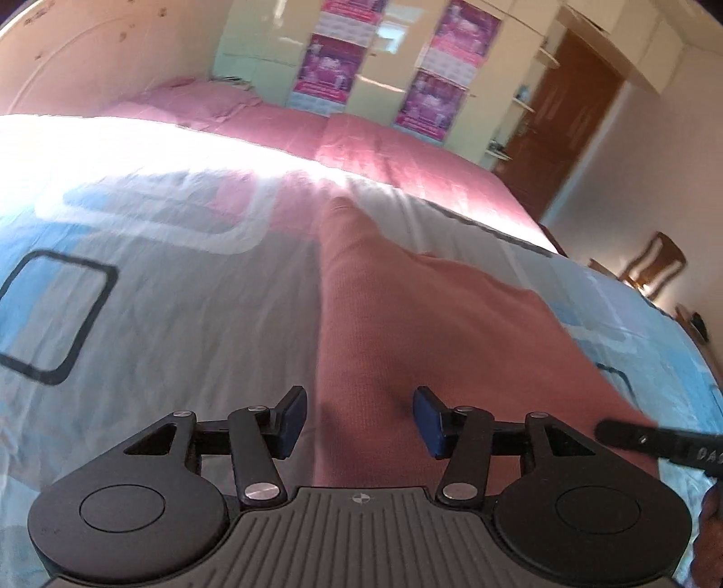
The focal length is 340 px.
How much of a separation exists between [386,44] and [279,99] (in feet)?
2.650

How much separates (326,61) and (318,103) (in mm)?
313

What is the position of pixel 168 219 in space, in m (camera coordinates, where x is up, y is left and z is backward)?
(0.086, 0.160, -0.244)

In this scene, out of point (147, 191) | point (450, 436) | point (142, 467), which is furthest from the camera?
point (147, 191)

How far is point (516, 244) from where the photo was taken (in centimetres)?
46.0

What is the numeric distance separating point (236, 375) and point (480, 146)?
101.34 inches

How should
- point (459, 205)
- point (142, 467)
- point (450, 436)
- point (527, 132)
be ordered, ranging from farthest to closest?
point (527, 132) > point (459, 205) > point (450, 436) > point (142, 467)

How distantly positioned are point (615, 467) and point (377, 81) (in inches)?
93.94

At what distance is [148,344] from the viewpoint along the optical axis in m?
0.171

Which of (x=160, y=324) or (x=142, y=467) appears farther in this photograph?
(x=160, y=324)

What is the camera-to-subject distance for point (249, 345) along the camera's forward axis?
0.197 m

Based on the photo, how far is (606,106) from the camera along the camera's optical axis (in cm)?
194.7

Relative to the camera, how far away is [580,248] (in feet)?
8.400

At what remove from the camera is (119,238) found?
21.4 cm

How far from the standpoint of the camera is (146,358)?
0.546ft

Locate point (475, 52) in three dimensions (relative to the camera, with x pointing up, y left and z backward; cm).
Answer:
(178.7, -78.8, -161.5)

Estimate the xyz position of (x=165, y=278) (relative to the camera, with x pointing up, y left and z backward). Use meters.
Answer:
(0.029, 0.133, -0.205)

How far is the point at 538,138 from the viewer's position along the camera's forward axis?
2.273 m

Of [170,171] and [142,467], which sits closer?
[142,467]

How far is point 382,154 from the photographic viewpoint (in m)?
1.241

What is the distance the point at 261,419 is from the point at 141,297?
0.484 ft

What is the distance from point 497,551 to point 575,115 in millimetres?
3310

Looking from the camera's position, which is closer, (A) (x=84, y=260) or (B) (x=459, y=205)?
(A) (x=84, y=260)
